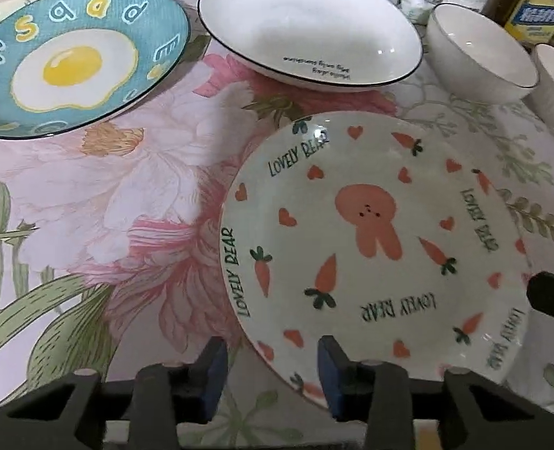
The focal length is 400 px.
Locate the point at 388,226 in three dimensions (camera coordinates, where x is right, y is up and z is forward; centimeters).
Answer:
(7.2, 0.0, 25.3)

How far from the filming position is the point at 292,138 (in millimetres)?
247

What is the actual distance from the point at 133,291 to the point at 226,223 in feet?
0.217

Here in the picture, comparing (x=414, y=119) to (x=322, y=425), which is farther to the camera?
(x=414, y=119)

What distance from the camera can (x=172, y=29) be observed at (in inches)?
11.44

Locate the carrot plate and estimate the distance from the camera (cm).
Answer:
(377,249), 24.6 cm

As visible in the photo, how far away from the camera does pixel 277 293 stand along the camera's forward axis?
0.711 ft

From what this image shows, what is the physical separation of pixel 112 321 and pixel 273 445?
11.1cm

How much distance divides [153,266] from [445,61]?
0.976ft

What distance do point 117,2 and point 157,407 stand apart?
362 millimetres

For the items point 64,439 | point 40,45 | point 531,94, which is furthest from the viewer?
point 531,94

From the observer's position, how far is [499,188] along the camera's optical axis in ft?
0.984

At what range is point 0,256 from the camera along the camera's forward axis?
207 mm

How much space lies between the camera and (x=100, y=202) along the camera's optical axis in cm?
23.5

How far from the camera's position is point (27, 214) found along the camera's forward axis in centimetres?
22.3

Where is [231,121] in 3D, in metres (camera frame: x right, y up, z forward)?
(-0.033, 0.075, 0.281)

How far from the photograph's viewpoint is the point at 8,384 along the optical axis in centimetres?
17.4

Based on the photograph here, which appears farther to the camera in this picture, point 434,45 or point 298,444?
point 434,45

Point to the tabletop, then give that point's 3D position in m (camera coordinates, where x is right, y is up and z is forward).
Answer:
[49,222], at (-0.143, 0.003, 0.223)
